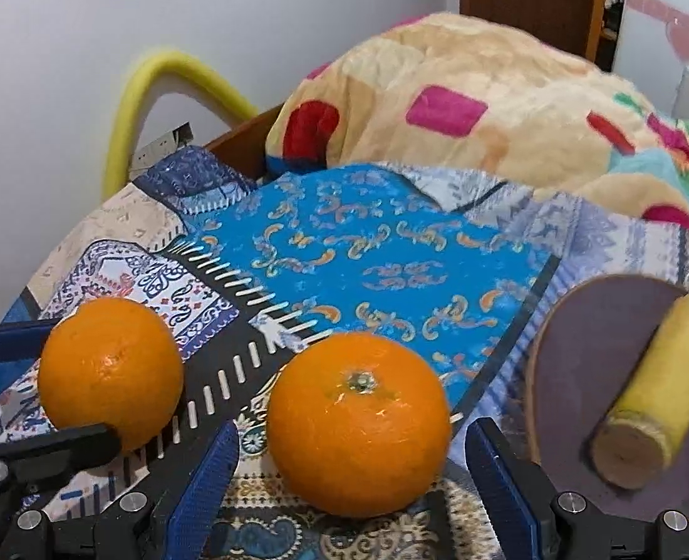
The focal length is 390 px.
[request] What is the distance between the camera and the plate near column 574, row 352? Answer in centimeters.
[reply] 15.1
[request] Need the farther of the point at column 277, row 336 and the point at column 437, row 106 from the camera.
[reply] point at column 437, row 106
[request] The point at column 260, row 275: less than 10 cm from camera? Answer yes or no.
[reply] no
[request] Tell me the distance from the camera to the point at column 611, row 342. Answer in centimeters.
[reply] 15.7
